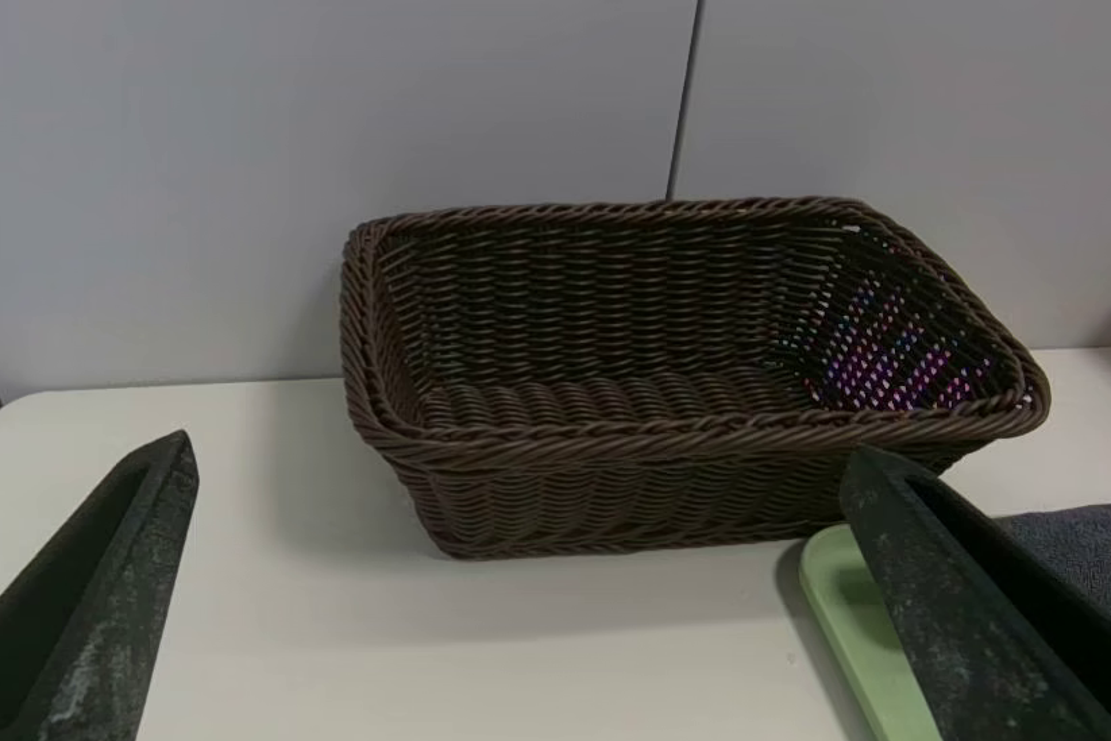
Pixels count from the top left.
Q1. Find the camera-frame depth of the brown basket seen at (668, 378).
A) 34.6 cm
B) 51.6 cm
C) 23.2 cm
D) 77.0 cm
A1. B) 51.6 cm

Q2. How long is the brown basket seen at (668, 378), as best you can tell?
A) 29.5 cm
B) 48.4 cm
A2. A) 29.5 cm

